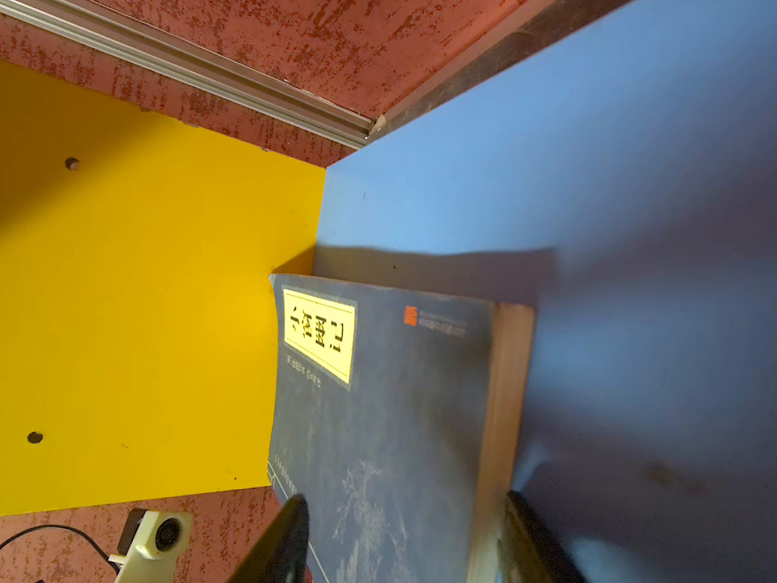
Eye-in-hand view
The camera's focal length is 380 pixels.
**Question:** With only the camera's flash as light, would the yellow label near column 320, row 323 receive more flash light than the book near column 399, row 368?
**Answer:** No

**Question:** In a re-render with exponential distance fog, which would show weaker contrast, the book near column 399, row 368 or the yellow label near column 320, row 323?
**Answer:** The yellow label

